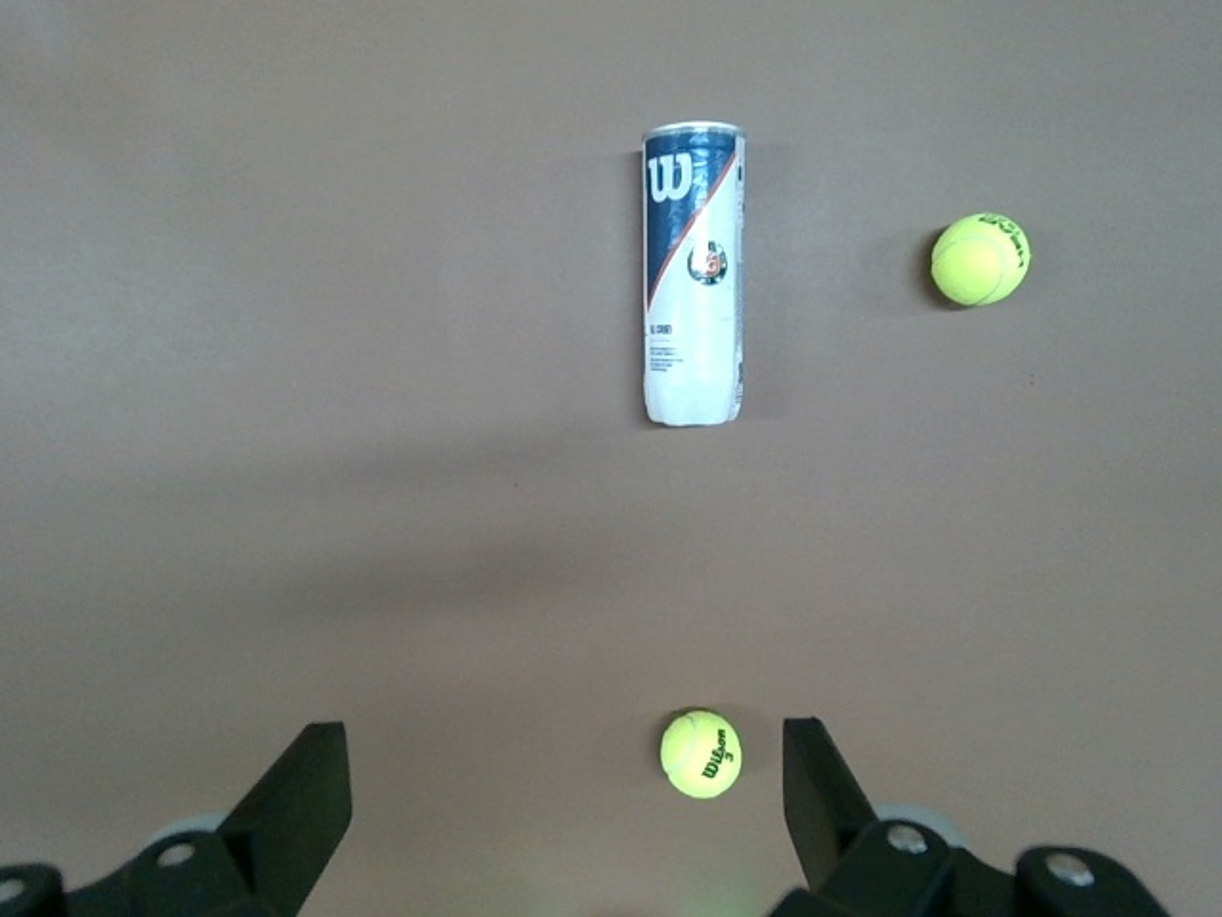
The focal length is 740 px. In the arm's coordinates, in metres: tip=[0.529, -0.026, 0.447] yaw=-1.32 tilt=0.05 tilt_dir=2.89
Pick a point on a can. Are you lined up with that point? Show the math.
Can: pixel (694, 161)
Spot straight below the gripper: (610, 444)
Gap right in the image ≈ 0.062 m
Gap up in the image ≈ 0.206 m
Image right, in the arm's axes = (cos(yaw), sin(yaw)) = (cos(-1.32), sin(-1.32)) = (0.248, -0.969)
Image up, in the arm's axes = (-sin(yaw), cos(yaw)) = (0.969, 0.248)
Move = gap right * image right + gap up * image up = 0.062 * (0.248, -0.969) + 0.206 * (0.969, 0.248) = (0.215, -0.009) m
Goal = tip + move = (0.529, -0.026) + (0.215, -0.009) = (0.744, -0.035) m
Length of the move = sqrt(0.215^2 + (-0.009)^2) = 0.215 m
Lined up (within 0.02 m)? 0.215 >= 0.02, so no
